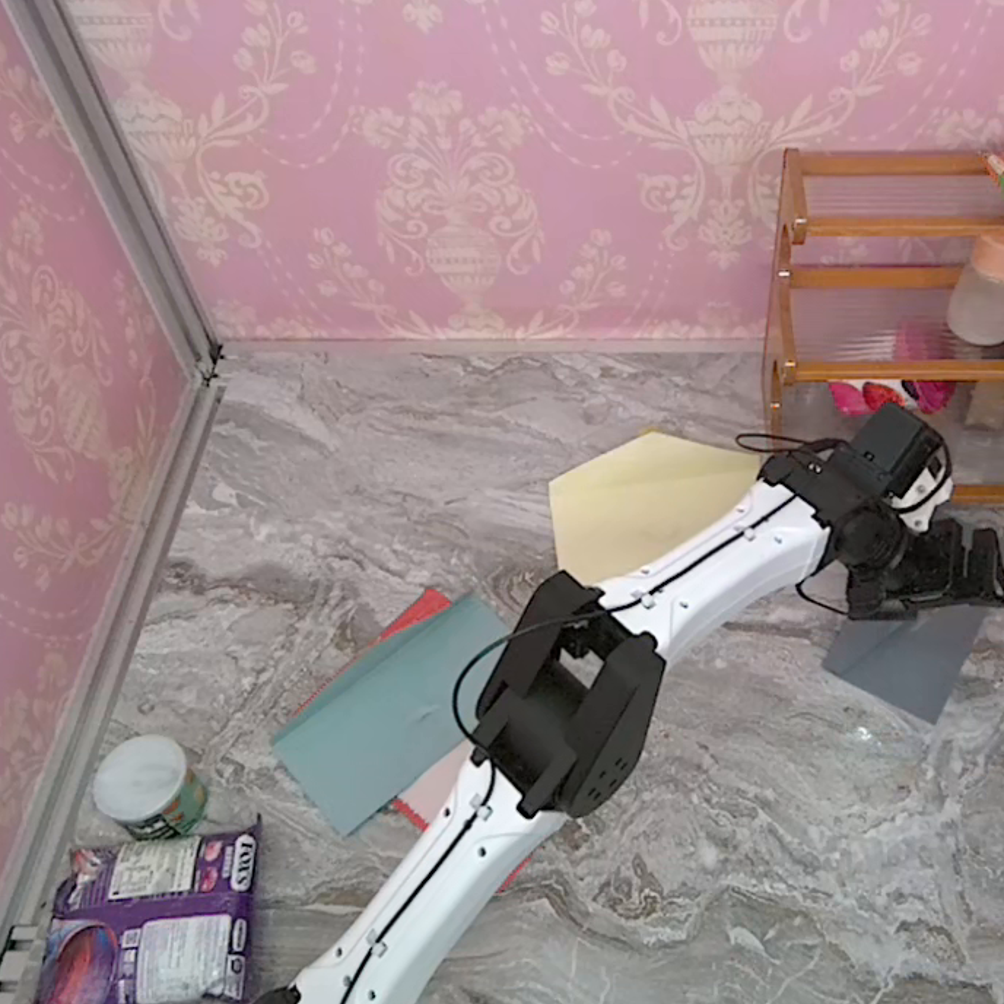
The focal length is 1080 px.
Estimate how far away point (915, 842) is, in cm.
88.0
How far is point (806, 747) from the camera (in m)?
0.929
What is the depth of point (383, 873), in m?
0.864
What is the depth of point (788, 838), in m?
0.883
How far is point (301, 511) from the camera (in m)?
1.091
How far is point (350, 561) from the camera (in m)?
1.054
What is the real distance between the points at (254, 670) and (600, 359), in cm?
49.0
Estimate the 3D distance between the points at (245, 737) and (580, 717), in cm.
44.8
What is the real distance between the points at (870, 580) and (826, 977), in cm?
30.0
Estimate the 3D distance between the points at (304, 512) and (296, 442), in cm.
9.5
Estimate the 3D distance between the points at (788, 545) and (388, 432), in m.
0.577
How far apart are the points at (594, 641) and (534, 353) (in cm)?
61.6
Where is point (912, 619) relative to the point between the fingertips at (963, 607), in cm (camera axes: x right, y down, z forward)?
-4.0, 1.4, 2.2
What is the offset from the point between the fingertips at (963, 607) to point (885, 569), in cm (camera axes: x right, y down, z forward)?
-8.9, -4.4, -9.6
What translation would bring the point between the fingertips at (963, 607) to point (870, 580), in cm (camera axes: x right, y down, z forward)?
-10.0, -3.5, -9.0
